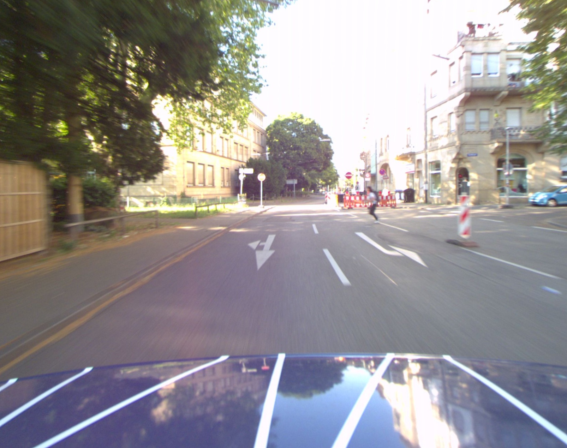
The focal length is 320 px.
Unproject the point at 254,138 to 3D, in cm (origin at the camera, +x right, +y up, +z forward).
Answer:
(-519, 1511, 5522)

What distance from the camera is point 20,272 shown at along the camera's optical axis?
606cm

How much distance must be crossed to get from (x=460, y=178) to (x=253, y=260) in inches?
1094

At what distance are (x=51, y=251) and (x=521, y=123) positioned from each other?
97.2ft

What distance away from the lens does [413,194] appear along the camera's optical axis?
1241 inches

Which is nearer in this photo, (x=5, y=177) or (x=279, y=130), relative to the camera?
(x=5, y=177)

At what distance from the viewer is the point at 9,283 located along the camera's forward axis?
557 cm

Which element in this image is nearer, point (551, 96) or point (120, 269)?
point (120, 269)

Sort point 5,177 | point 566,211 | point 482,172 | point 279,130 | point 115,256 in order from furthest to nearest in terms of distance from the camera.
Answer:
point 279,130 > point 482,172 > point 566,211 > point 115,256 > point 5,177

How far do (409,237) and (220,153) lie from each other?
3337cm

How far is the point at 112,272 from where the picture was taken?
21.4ft

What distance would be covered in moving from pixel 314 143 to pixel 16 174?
5550 centimetres

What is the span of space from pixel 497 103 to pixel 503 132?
2.20 m

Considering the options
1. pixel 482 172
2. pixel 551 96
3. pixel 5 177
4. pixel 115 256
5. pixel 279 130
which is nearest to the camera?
pixel 5 177

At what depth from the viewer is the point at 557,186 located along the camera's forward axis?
936 inches

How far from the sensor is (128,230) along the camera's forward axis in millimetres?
12366

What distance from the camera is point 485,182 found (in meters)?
24.2

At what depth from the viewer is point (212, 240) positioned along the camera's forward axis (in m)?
10.9

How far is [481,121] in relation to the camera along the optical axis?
23.9 m

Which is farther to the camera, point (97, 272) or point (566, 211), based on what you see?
point (566, 211)

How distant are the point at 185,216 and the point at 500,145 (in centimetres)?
2251

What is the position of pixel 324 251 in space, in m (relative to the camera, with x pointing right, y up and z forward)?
(1.17, -0.76, 9.16)

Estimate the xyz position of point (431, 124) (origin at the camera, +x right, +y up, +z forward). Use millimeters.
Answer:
(13253, 8886, 28001)
